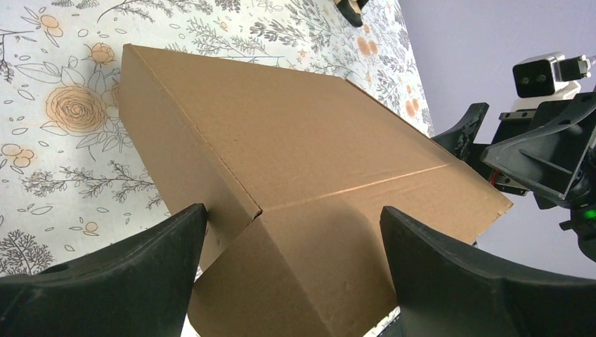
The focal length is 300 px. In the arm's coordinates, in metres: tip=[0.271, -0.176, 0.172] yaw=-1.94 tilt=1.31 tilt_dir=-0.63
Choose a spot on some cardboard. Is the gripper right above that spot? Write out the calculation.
Cardboard: pixel (268, 143)
Going straight down, the gripper lands at: (295, 209)
Error right in the image ≈ -0.001 m
Error up in the image ≈ 0.041 m
Image right, in the arm's axes = (cos(yaw), sin(yaw)) = (cos(-1.94), sin(-1.94)) = (-0.361, -0.933)
Image up, in the arm's axes = (-sin(yaw), cos(yaw)) = (0.933, -0.361)
Move = error right × image right + error up × image up = -0.001 × (-0.361, -0.933) + 0.041 × (0.933, -0.361) = (0.039, -0.014) m
Goal = tip + move = (0.271, -0.176) + (0.039, -0.014) = (0.310, -0.190) m
Distance to move = √(0.039² + (-0.014)²) = 0.041 m
Lined up (within 0.02 m)? 0.041 ≥ 0.02, so no
